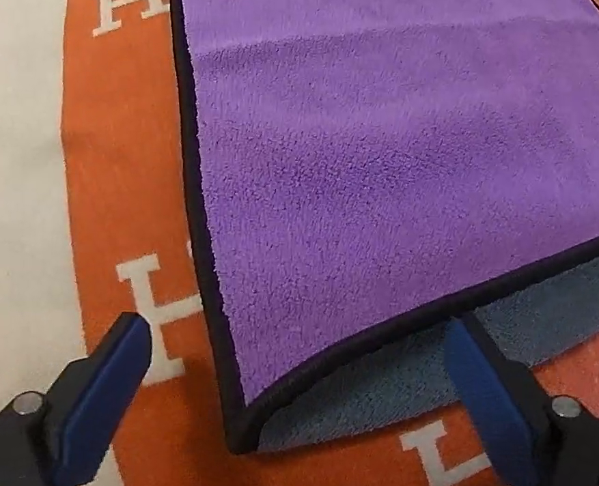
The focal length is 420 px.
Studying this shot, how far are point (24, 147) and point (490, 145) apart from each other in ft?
0.687

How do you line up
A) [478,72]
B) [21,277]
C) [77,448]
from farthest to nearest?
[478,72]
[21,277]
[77,448]

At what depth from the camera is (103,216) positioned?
5.97 inches

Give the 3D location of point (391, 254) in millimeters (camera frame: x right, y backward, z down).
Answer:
(32, -147, 4)

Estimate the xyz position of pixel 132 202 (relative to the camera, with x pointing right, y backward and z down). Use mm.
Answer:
(-65, -154, -15)

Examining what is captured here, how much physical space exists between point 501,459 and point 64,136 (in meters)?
0.196

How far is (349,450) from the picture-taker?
0.425 ft

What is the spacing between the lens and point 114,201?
0.154 meters

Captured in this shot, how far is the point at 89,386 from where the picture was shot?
80mm

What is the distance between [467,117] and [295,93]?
3.00 inches

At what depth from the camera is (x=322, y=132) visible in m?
0.162

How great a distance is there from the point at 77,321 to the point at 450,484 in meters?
0.147

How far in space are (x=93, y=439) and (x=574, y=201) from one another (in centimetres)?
19.5

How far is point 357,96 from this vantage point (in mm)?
169

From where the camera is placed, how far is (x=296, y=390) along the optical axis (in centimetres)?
10.8

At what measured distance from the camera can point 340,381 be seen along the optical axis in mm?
119

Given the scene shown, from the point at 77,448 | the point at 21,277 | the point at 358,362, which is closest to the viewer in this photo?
the point at 77,448

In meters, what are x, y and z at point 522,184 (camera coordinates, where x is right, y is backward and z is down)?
(0.094, -0.159, -0.023)

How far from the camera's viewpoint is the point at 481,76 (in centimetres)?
17.7

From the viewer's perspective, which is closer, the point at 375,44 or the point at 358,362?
the point at 358,362

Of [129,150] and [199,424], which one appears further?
[129,150]

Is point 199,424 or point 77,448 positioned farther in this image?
point 199,424

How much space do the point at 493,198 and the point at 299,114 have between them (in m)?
0.086
